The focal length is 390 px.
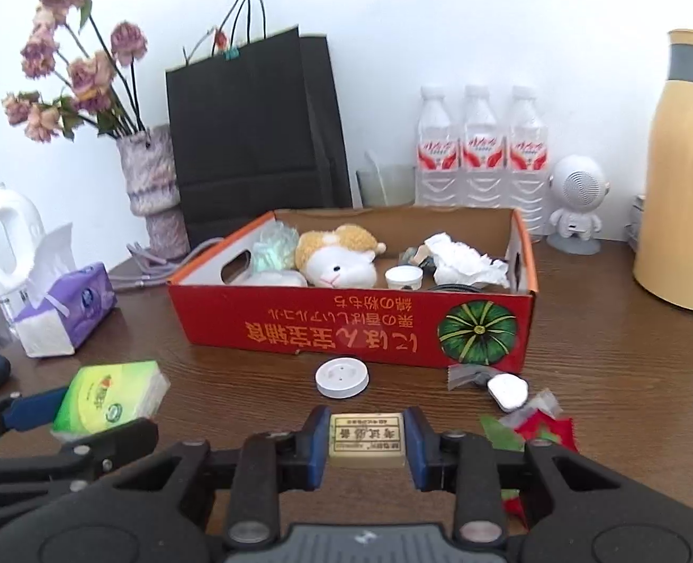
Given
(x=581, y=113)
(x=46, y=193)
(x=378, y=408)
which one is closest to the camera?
(x=378, y=408)

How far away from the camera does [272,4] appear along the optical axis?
513 mm

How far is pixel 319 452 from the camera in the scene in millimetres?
98

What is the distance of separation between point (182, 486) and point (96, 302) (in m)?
0.499

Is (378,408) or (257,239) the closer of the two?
(378,408)

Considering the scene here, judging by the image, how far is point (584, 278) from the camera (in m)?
0.402

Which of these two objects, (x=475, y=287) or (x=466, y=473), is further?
(x=475, y=287)

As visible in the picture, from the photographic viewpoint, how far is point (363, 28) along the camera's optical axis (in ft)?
1.636

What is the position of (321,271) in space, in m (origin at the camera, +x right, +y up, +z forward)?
(-0.025, 0.010, 0.402)

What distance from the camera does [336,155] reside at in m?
0.564

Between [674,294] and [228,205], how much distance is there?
1.967 ft

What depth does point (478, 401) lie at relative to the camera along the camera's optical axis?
0.258m

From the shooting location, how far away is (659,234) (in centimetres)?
32.7

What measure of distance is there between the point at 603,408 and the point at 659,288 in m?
0.212

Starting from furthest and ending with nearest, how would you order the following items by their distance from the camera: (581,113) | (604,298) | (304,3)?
(304,3) → (581,113) → (604,298)

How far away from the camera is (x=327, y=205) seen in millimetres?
534

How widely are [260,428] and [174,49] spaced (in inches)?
26.81

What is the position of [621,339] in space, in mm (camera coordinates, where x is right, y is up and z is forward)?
(249, -46, 291)

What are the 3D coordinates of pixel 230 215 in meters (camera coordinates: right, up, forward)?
(-0.177, 0.103, 0.577)

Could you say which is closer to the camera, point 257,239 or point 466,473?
point 466,473

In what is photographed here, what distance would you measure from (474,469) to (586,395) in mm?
229

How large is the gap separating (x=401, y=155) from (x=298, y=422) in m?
0.439

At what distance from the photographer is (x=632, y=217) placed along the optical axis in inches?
18.62
